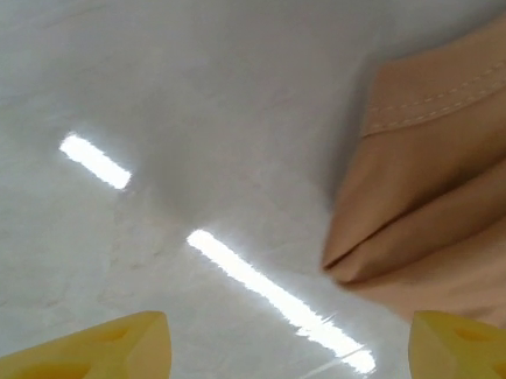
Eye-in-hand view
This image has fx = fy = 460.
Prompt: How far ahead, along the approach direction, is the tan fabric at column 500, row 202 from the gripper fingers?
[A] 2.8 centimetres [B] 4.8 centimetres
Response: A

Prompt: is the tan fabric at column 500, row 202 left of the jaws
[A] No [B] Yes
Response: A

